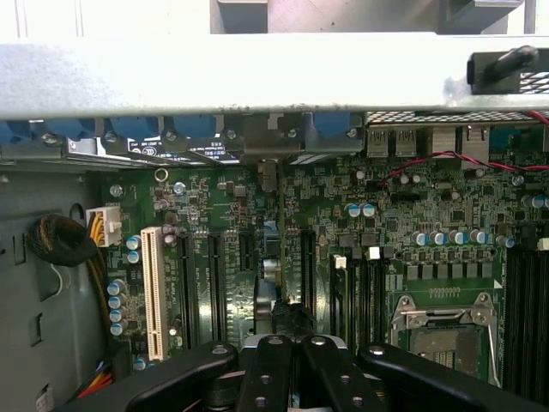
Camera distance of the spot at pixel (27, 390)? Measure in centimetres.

16.1

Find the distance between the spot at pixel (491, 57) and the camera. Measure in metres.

0.074

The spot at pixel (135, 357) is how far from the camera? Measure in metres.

0.228

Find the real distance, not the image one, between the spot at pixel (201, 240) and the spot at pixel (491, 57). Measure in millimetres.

189

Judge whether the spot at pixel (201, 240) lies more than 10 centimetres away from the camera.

yes

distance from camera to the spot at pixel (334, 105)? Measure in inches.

2.9

